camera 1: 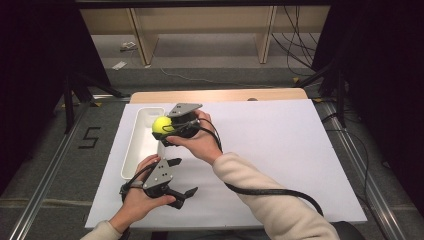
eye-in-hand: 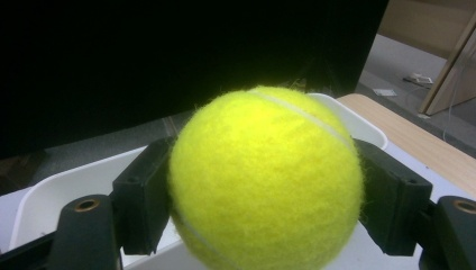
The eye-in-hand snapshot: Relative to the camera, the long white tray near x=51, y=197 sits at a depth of 18.6 cm.
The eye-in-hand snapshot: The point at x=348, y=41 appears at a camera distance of 125.9 cm.
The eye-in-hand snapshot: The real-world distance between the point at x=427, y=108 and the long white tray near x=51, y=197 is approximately 188.2 cm.
